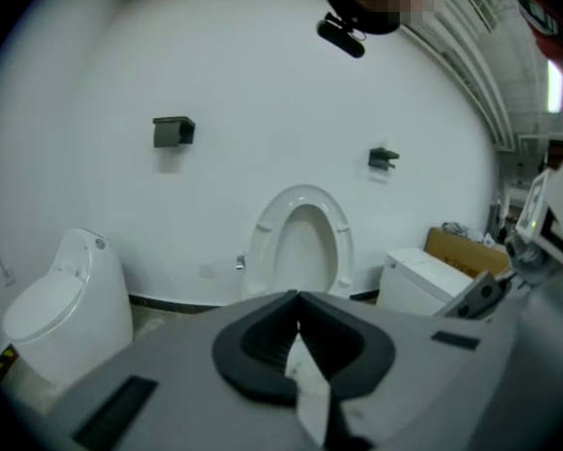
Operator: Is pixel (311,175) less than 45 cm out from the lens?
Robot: no
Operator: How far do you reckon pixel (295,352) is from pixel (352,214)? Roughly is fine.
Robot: They're about 74 cm apart.
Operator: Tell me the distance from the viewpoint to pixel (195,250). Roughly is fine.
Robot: It's roughly 75 cm from the lens.
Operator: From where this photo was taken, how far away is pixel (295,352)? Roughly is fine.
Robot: Approximately 44 cm.
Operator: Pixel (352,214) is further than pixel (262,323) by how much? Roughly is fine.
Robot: 74 cm farther.
